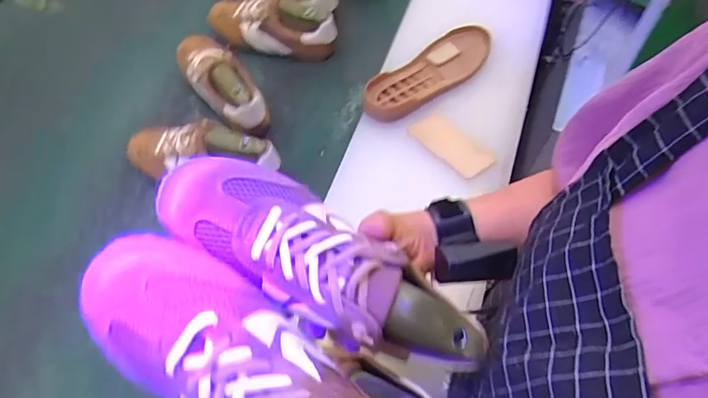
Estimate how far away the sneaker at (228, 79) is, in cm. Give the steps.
Edge pixels: (183, 38), (264, 134)
Actual size parallel to the image plane ≈ 22.2 cm
Apparent size = √((264 - 183)² + (134 - 38)²) = 126 px
Focal length ≈ 490 px
Distance = focal length · actual size / apparent size = 490 · 22.2 / 126 = 86.3 cm
